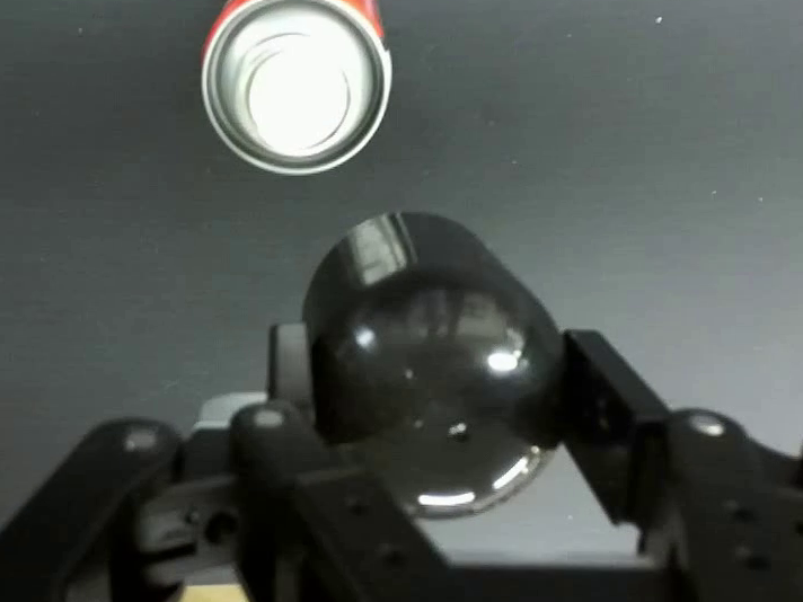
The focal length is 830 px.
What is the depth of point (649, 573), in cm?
9.5
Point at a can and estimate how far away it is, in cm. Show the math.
Position in the image: (297, 56)
Endpoints: (203, 67), (381, 27)
Size in the image = √((381 − 203)² + (67 − 27)²) = 182 px
Real size ≈ 4.9 cm
Distance from the camera = focal length × real size ÷ size in the image = 830 × 4.9 ÷ 182 = 22.3 cm
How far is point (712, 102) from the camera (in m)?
0.367
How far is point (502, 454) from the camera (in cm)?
15.4
